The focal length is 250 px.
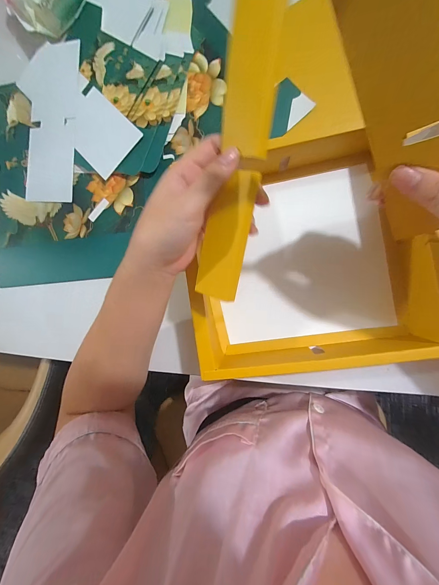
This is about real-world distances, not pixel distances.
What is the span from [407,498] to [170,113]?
46.4 cm

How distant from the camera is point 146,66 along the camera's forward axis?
1.041 ft

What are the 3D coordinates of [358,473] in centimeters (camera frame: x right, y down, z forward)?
(12.0, 15.4, 23.0)

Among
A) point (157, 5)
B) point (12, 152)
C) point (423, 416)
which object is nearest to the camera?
point (157, 5)

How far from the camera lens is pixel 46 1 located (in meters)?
0.310

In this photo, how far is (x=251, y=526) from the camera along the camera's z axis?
19.8 centimetres

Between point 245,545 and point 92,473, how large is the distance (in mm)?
136

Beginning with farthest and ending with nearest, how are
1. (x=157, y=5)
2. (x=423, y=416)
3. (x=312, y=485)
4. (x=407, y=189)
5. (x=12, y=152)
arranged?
(x=423, y=416), (x=12, y=152), (x=157, y=5), (x=312, y=485), (x=407, y=189)

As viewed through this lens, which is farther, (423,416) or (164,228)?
(423,416)

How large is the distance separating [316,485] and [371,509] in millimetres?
40

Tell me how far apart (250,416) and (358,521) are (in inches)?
4.49

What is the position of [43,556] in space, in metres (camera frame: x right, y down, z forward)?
(-0.117, 0.175, 0.182)

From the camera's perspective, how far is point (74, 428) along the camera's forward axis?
27.7 cm

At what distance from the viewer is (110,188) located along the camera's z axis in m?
0.349

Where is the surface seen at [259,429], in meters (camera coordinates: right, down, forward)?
(0.039, 0.131, 0.257)

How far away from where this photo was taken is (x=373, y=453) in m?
0.233

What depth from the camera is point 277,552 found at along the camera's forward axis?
183mm

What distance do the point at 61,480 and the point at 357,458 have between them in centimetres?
25.9

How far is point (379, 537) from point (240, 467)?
4.01 inches

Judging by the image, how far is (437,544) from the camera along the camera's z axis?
0.179 m

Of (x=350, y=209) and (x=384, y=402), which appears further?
(x=384, y=402)

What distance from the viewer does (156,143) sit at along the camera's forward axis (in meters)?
0.330

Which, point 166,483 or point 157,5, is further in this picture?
point 157,5
